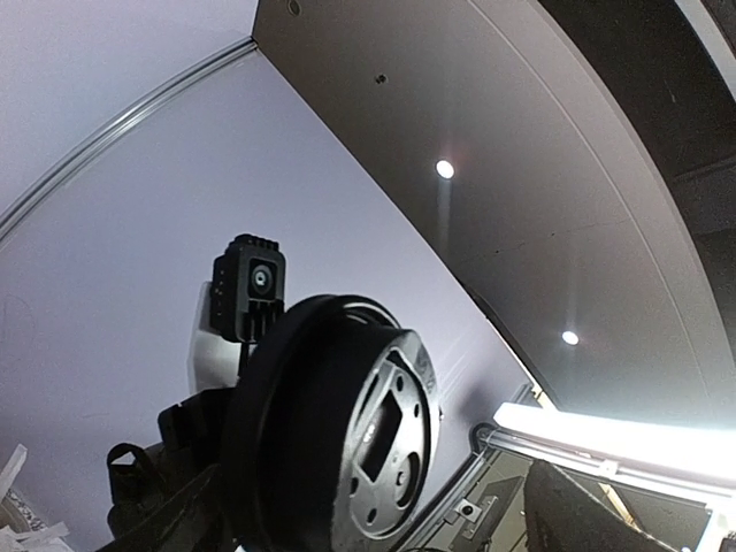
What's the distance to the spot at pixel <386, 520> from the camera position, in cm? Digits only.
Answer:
10.3
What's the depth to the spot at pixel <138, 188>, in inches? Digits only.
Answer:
24.4
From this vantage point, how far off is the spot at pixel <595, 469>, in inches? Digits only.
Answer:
20.3
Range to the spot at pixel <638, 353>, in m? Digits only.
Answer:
1.971
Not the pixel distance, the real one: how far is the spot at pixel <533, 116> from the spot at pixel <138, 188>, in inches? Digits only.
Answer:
59.5
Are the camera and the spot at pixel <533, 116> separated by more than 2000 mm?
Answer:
Nope.
